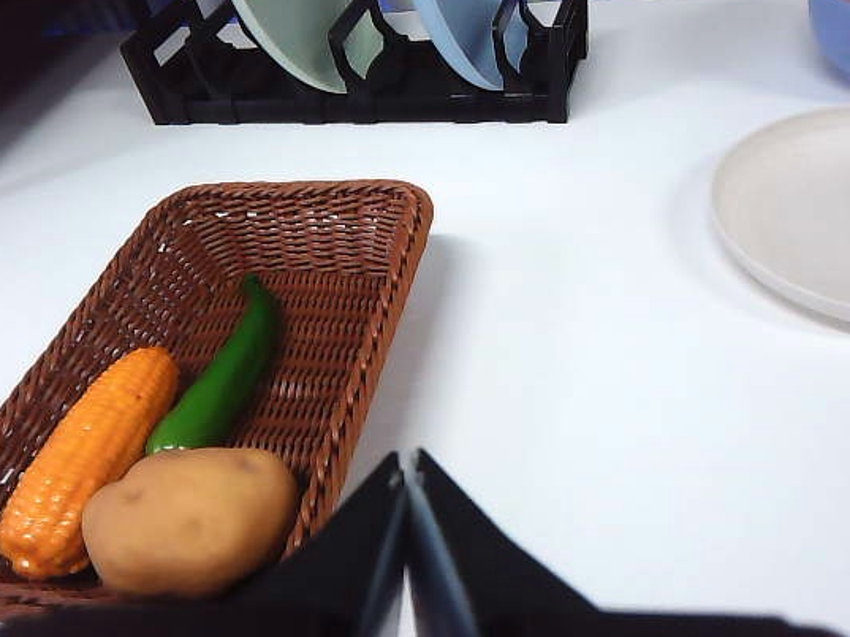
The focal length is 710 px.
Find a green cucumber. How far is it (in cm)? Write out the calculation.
Position in the image: (222, 374)
Edges: (206, 366), (255, 396)
Apparent size = √((255 − 206)² + (396 − 366)²) = 57 px
Actual size ≈ 3.1 cm
Distance = focal length × actual size ÷ apparent size = 710 × 3.1 ÷ 57 = 38.6 cm
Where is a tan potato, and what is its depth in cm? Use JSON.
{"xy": [190, 518], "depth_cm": 29.1}
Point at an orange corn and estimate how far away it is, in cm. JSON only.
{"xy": [89, 461], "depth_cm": 34.0}
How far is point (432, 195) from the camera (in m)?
0.54
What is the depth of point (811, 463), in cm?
33.6
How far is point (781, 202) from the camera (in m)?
0.45
